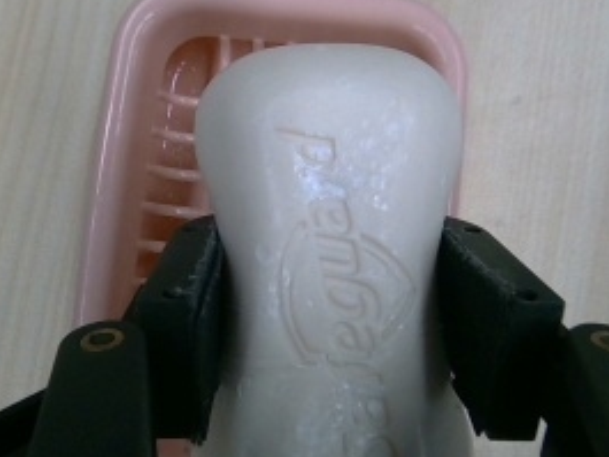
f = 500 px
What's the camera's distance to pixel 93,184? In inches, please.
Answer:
roughly 4.6in
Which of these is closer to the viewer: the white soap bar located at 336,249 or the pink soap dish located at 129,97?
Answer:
the white soap bar
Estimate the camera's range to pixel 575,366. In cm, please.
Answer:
roughly 6.4cm
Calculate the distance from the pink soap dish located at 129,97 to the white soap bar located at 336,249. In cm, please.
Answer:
roughly 7.5cm
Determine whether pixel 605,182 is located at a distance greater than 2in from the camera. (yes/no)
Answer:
yes
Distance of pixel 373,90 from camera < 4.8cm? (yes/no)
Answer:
no
